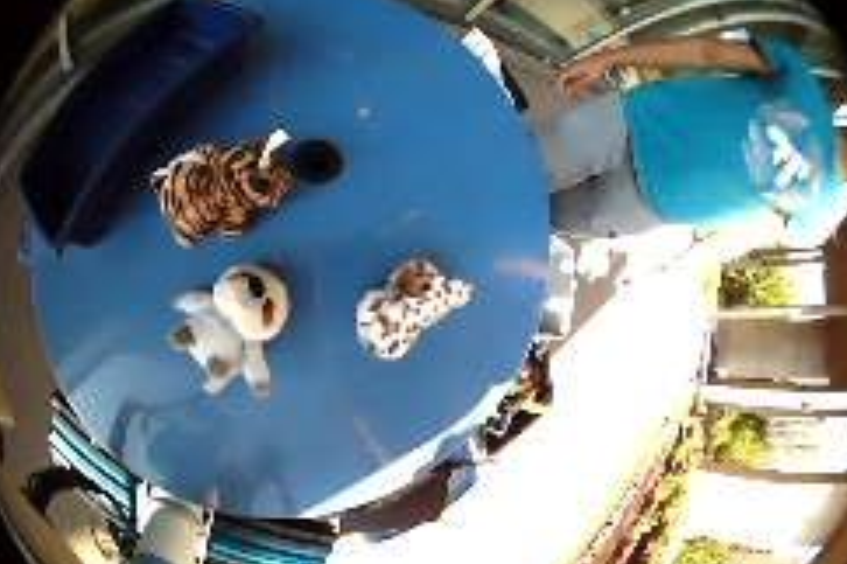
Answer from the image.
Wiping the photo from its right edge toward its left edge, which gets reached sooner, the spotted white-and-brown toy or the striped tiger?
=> the spotted white-and-brown toy
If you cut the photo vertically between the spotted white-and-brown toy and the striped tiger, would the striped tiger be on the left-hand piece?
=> yes
